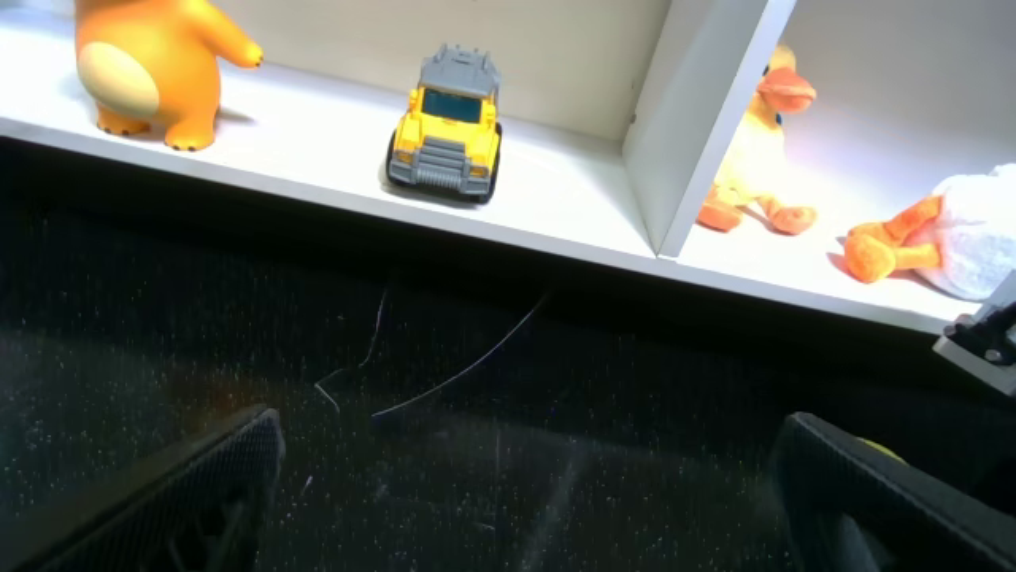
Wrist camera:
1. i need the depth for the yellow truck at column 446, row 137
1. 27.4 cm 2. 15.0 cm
1.
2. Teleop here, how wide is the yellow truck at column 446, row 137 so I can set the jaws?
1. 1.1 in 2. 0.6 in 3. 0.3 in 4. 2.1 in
4.
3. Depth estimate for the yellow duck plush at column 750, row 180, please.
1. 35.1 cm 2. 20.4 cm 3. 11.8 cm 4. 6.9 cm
1.
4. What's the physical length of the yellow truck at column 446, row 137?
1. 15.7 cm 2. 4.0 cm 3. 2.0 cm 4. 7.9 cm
4.
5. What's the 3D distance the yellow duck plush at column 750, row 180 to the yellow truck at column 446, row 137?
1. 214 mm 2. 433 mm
1.
